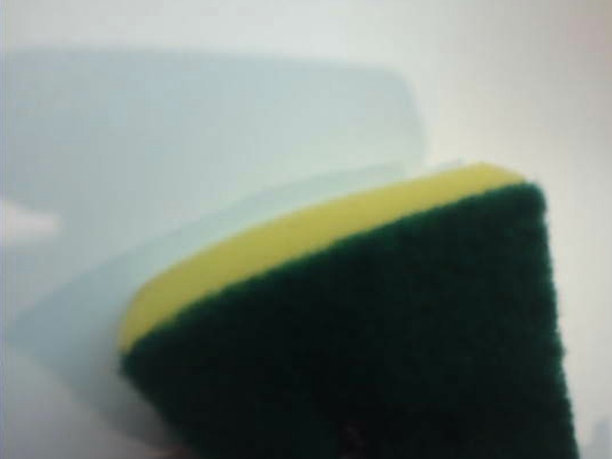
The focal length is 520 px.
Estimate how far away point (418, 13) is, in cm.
11.2
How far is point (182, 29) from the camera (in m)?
0.09
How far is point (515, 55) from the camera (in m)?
0.12
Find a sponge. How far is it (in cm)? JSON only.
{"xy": [387, 312], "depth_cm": 8.2}
